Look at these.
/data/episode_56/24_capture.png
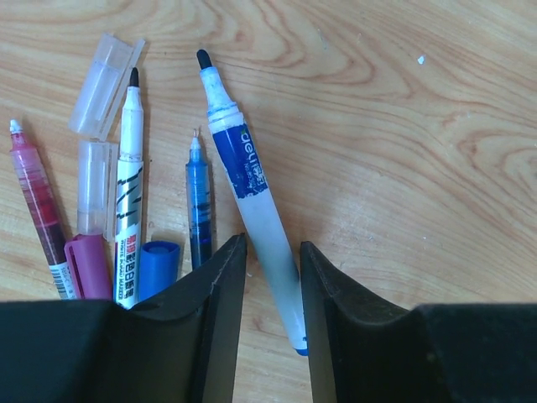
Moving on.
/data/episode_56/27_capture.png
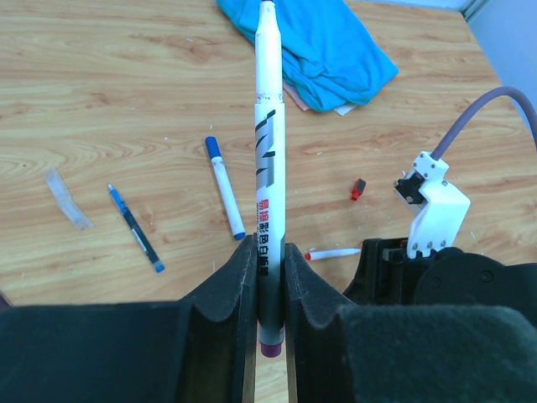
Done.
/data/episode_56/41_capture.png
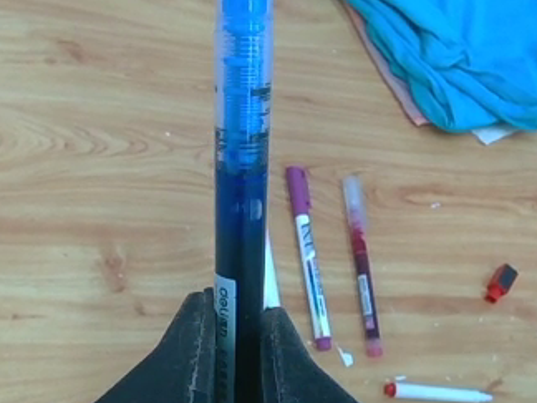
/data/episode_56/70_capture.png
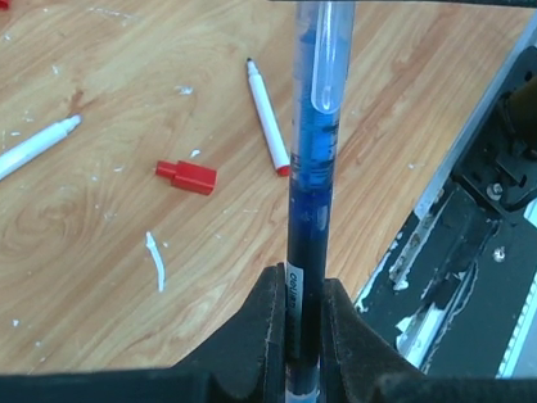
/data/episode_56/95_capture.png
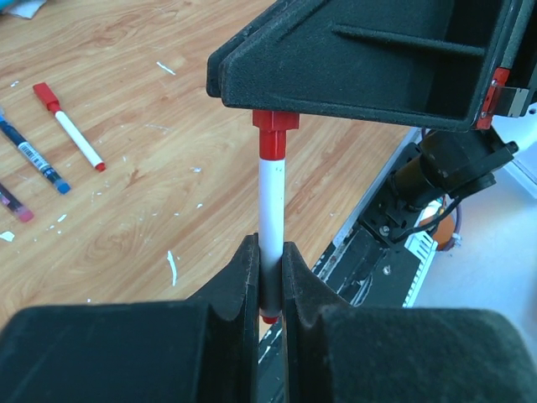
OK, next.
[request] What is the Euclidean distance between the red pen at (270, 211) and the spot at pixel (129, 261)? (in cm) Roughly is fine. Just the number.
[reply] 23
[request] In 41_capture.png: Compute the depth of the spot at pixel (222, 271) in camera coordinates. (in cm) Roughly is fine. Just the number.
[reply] 12
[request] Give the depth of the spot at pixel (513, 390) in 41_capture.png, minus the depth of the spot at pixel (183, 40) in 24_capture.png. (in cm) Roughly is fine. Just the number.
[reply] 34
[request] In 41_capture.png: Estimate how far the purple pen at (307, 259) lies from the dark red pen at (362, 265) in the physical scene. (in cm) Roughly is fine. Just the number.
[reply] 4
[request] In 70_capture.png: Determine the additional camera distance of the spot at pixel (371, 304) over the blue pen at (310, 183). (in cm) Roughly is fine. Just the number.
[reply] 21
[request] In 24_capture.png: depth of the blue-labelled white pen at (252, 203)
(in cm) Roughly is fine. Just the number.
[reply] 13
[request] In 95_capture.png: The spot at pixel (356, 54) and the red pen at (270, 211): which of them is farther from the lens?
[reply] red pen at (270, 211)
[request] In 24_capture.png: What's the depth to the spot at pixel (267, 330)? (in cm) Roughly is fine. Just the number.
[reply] 16
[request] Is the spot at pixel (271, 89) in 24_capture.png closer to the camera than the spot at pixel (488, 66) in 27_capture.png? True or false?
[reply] True
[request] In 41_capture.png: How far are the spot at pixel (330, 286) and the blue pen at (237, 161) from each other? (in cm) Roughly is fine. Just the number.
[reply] 36
